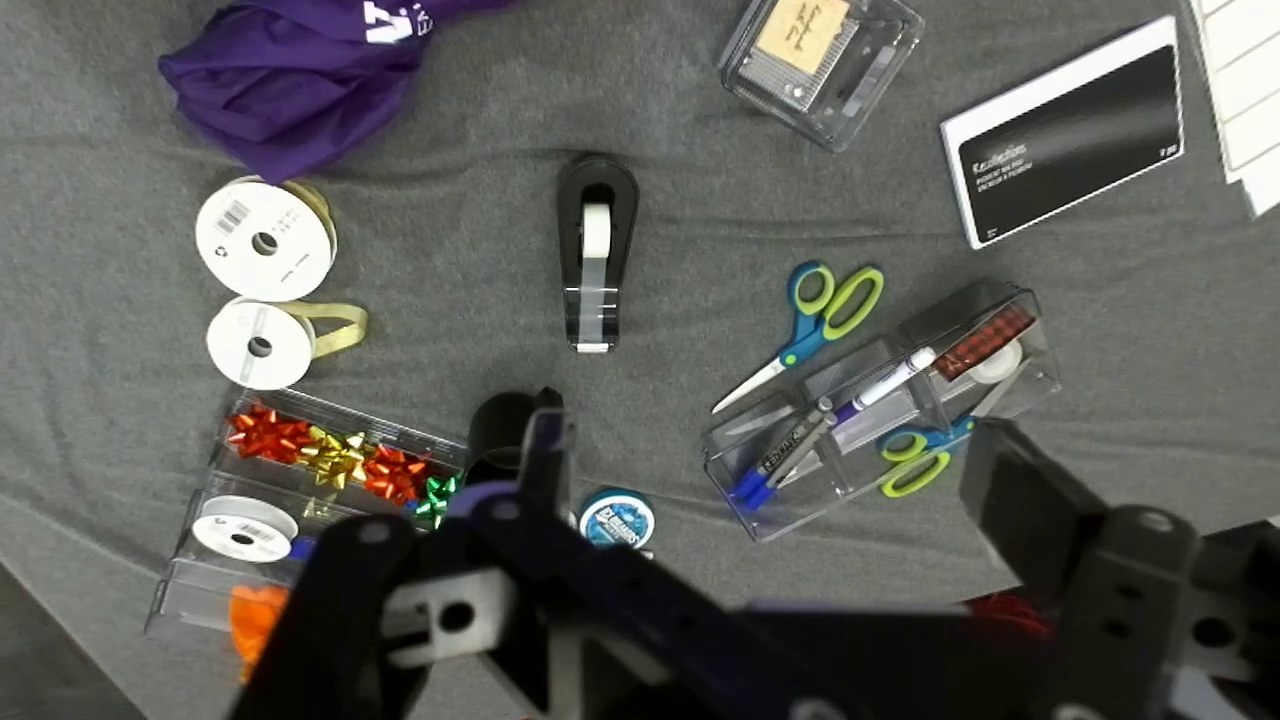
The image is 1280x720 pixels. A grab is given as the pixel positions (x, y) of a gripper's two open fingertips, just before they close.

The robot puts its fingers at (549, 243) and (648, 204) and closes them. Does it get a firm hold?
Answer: Yes

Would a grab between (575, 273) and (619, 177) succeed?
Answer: No

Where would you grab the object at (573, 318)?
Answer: [[547, 247], [638, 247]]

